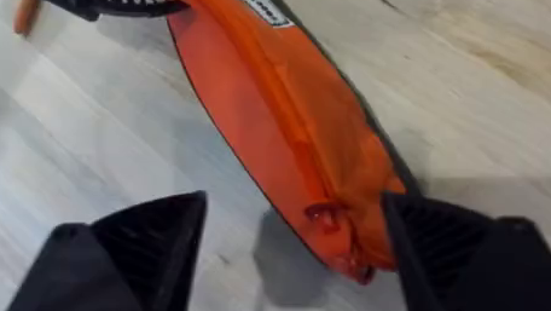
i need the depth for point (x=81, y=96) Roughly 36.1 cm.
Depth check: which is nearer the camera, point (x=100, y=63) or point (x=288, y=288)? Point (x=288, y=288).
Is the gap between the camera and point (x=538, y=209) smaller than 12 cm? No.
